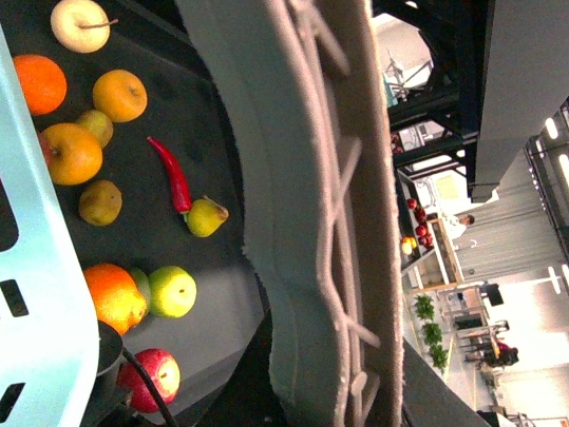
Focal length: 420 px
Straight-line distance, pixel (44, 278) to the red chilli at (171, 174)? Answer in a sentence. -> The distance separating pixel (44, 278) and the red chilli at (171, 174) is roughly 56.3 cm.
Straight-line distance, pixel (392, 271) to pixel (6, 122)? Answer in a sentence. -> The distance separating pixel (392, 271) and pixel (6, 122) is roughly 20.3 cm.
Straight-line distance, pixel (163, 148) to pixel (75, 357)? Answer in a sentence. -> The distance separating pixel (163, 148) and pixel (75, 357) is roughly 56.9 cm.
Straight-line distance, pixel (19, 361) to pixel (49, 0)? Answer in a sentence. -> The distance separating pixel (19, 361) and pixel (49, 0) is roughly 59.1 cm.
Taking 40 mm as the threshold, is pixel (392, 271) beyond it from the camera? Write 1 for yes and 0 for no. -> 1
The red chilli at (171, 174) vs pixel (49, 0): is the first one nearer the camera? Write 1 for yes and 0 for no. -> 0
